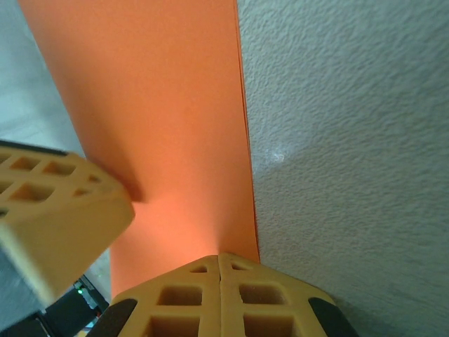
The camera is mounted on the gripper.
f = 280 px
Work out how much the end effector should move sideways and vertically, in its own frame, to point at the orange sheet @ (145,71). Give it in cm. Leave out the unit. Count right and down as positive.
[-2.1, -6.2]

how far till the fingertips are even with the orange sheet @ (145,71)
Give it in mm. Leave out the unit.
7

